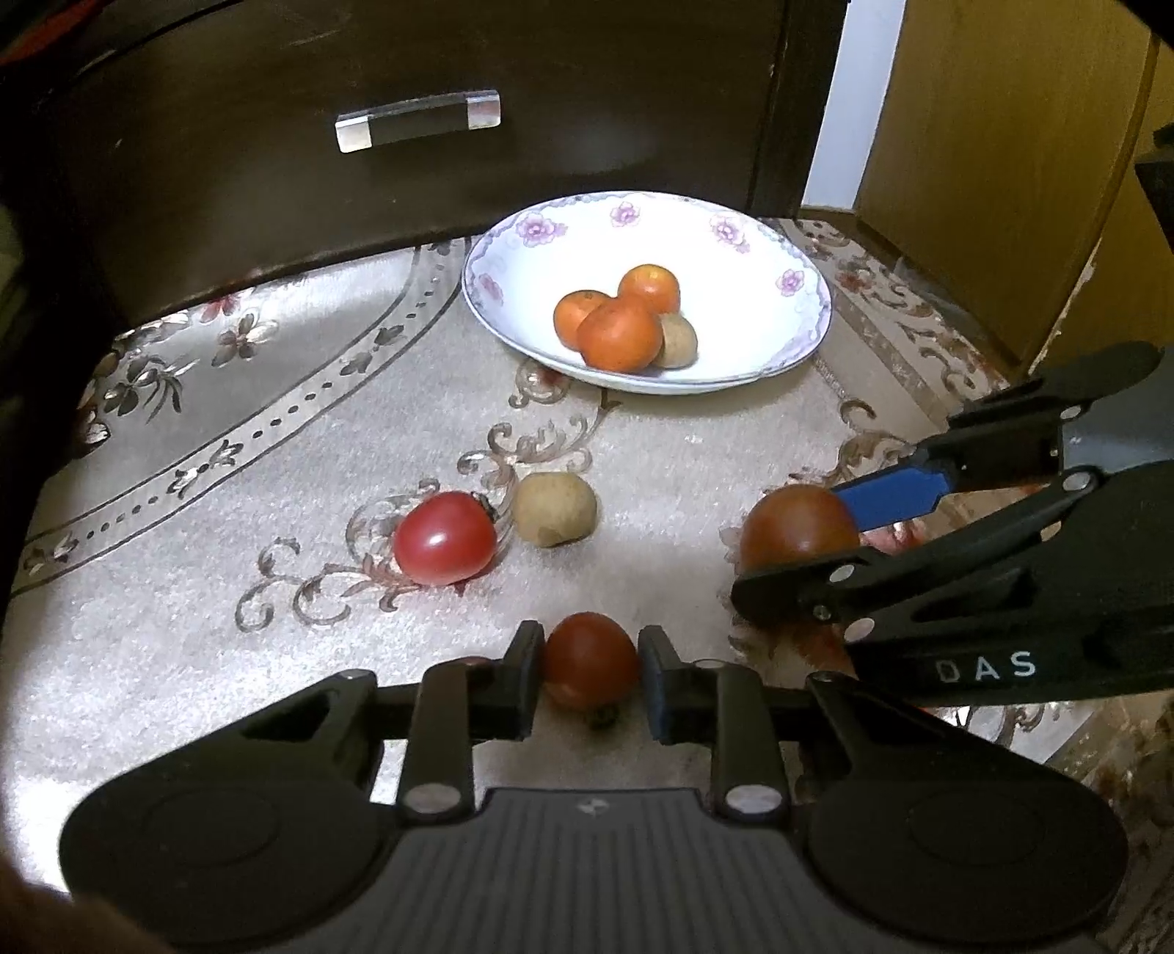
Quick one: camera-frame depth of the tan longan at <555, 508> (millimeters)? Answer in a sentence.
The range from the camera to the tan longan at <555, 508> is 178 millimeters.
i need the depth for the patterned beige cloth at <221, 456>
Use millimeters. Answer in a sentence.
The patterned beige cloth at <221, 456> appears at a camera distance of 208 millimeters.
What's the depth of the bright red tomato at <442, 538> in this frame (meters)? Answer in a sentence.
Seen from the camera, the bright red tomato at <442, 538> lies at a depth of 0.17 meters.
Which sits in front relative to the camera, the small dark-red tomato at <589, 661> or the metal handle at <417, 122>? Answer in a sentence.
Between the small dark-red tomato at <589, 661> and the metal handle at <417, 122>, the one more in the foreground is the small dark-red tomato.
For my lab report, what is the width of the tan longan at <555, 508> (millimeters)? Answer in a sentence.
The width across the tan longan at <555, 508> works out to 29 millimeters.
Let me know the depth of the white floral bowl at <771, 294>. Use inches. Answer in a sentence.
The white floral bowl at <771, 294> sits 10 inches from the camera.
